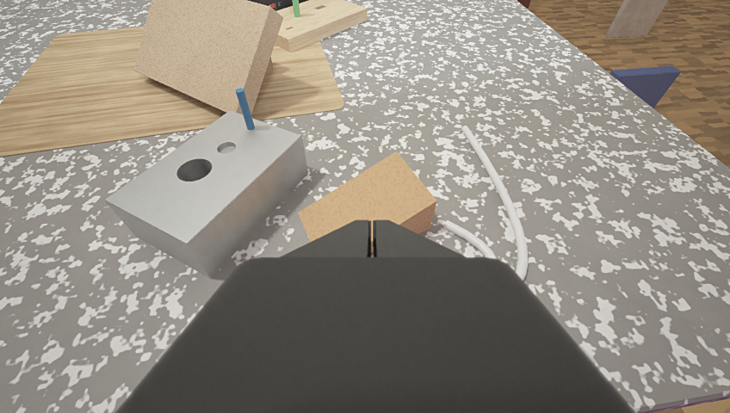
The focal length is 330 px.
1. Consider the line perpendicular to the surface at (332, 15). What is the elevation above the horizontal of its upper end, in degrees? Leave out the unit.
89
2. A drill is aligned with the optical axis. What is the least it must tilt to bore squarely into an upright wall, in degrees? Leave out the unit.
49
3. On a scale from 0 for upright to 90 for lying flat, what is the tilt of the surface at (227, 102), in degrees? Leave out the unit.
43
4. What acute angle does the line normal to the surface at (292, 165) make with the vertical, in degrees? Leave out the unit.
90
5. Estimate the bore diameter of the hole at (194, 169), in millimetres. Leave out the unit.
24
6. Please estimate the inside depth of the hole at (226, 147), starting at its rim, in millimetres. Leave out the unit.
4
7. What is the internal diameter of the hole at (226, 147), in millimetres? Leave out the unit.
14
